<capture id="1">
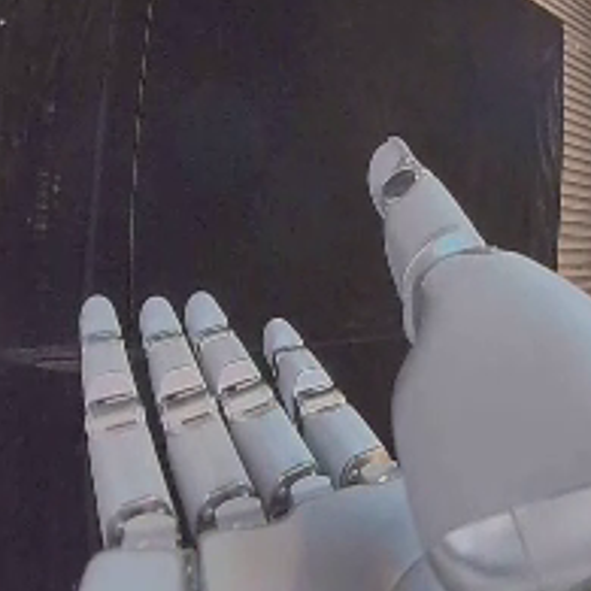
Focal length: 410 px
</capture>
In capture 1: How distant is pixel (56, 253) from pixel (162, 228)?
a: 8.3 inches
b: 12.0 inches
a
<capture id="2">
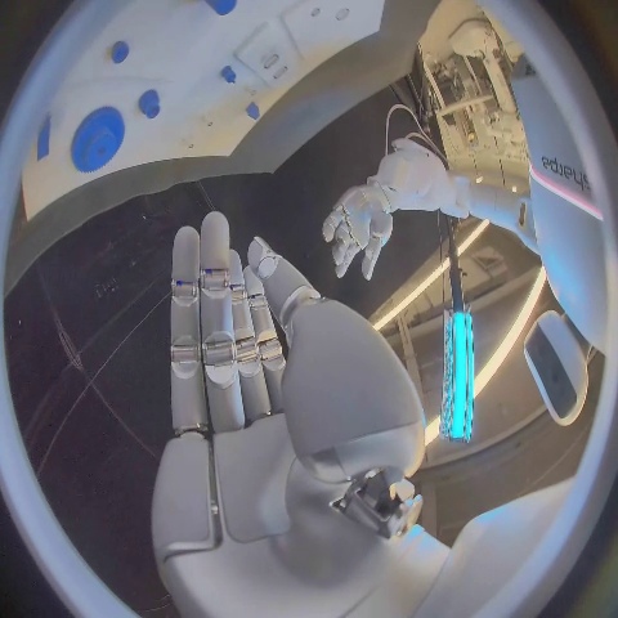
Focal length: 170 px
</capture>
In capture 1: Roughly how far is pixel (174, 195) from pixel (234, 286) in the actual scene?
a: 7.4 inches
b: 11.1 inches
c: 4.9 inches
a
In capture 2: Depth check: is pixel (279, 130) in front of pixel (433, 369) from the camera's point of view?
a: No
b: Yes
b
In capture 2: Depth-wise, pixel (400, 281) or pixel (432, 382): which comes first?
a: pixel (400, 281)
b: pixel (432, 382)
a
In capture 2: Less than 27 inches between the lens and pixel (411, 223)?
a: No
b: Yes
a
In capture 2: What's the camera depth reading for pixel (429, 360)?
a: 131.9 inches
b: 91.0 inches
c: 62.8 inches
b
